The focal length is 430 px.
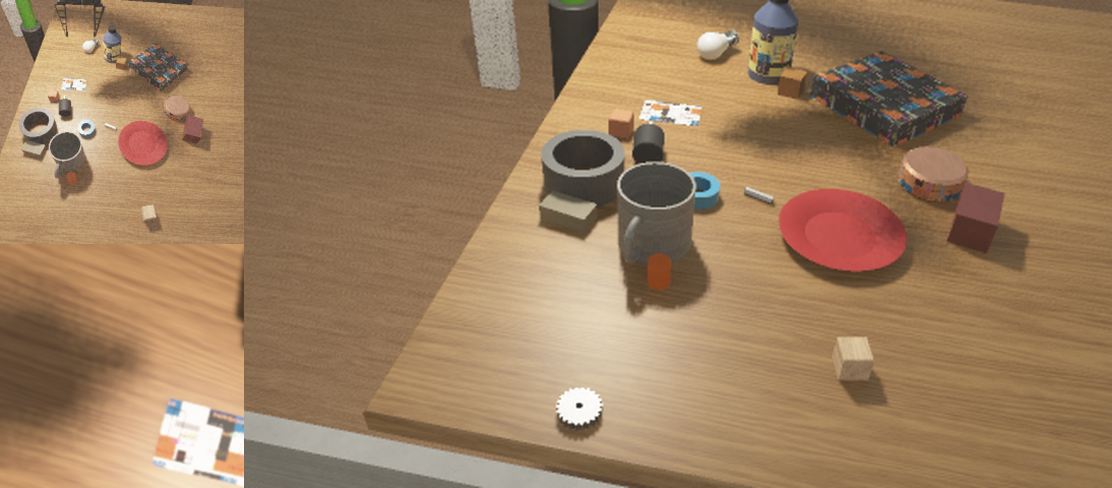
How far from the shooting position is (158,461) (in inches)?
12.85

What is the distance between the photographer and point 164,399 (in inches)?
12.94

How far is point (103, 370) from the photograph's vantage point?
0.329 metres

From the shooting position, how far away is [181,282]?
0.332 metres

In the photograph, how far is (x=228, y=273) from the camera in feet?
1.089

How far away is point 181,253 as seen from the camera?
1.090 feet

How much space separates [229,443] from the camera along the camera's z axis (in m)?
0.327

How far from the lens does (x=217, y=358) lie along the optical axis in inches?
12.99
